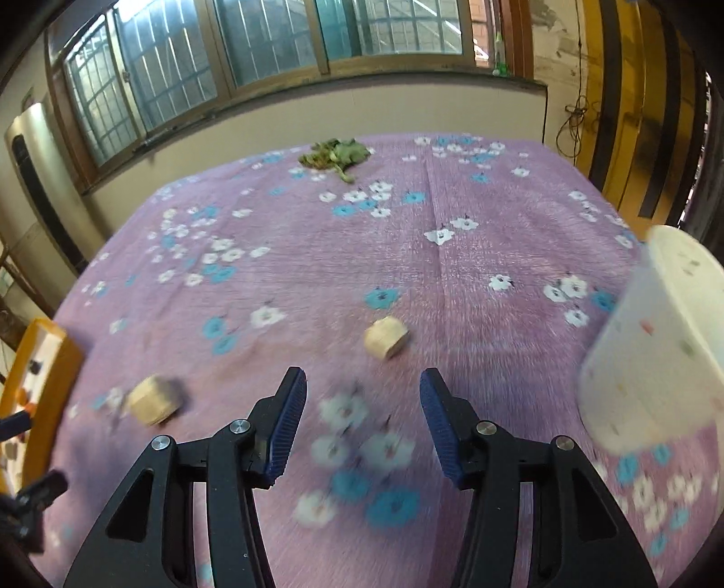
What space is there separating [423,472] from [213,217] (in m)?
0.389

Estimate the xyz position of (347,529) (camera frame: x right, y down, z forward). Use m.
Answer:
(-0.006, 0.115, 0.105)

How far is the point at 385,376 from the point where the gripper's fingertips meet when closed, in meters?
0.036

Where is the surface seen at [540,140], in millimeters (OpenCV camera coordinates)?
(780, -696, 860)

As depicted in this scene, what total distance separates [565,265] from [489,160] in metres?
0.228

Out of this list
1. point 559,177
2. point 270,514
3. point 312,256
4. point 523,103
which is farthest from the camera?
point 523,103

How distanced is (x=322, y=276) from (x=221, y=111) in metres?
1.211

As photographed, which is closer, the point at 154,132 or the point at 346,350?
the point at 346,350

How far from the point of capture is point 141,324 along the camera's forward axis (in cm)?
22.3

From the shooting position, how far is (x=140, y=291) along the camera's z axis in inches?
10.47

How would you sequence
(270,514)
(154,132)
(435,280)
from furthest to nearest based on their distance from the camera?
(154,132) → (435,280) → (270,514)

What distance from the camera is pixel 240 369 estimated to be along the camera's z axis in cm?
17.6

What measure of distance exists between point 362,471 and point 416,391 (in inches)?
2.15

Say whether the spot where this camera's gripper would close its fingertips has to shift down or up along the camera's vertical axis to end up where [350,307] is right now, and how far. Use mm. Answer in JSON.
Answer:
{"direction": "up", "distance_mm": 33}

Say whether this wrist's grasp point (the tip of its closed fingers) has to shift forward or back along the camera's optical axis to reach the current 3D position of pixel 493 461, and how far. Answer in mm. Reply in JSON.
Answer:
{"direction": "back", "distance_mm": 70}

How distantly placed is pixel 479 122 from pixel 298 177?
3.039 ft

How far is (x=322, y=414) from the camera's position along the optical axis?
5.93 inches

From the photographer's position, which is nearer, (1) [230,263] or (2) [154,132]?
(1) [230,263]

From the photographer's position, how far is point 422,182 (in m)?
0.312

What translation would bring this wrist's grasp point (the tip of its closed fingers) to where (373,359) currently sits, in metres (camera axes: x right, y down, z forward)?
(0.008, -0.001, 0.041)

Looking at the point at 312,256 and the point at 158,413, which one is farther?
the point at 312,256

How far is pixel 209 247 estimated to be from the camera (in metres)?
0.290

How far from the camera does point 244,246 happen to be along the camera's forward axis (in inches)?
10.92

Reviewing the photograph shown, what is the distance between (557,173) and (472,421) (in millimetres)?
401

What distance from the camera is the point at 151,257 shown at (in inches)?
12.34

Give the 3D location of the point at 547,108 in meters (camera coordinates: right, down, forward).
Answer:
(0.784, -0.807, 0.743)

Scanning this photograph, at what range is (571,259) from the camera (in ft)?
0.634
